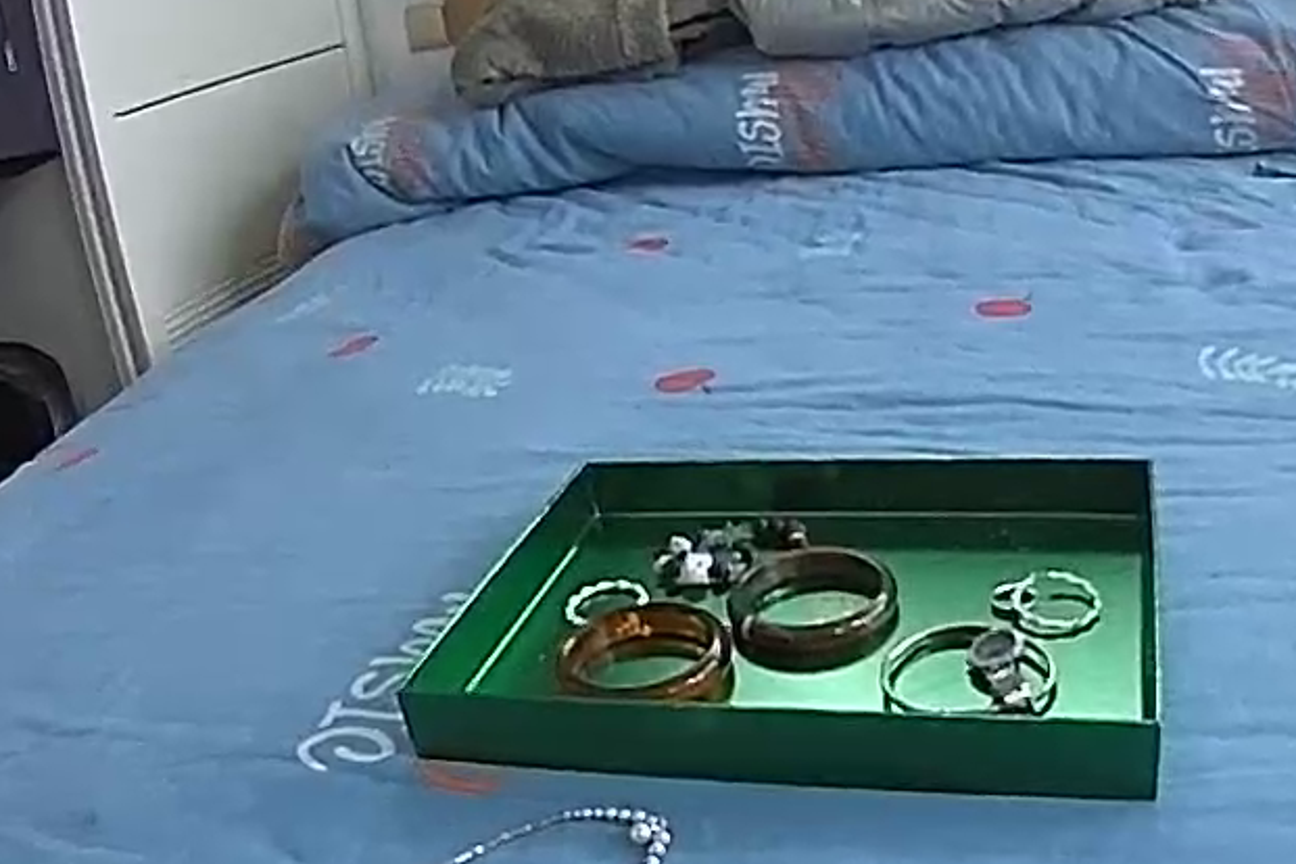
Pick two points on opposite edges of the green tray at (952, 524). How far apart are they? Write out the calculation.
True size ≈ 31.1 cm
Edge pixels: (449, 629), (1155, 629)
Size in pixels = 1155 - 449 = 706 px
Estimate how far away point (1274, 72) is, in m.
1.308
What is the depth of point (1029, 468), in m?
0.628
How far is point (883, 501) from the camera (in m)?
0.650
